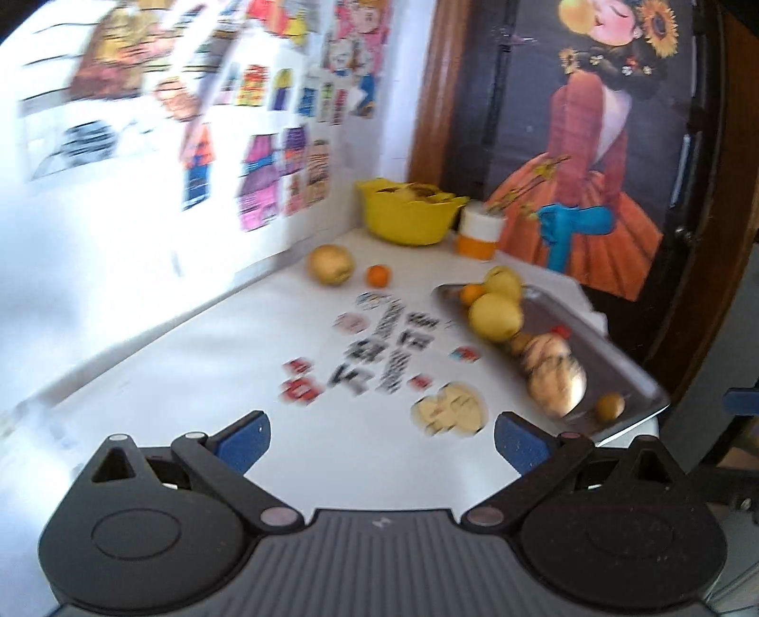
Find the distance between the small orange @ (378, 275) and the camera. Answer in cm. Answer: 46.1 centimeters.
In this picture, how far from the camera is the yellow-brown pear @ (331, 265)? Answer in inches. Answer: It's roughly 16.7 inches from the lens.
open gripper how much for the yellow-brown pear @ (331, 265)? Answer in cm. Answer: 6.3 centimeters wide.
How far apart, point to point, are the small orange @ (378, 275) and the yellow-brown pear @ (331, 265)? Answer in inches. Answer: Somewhere around 2.7 inches.
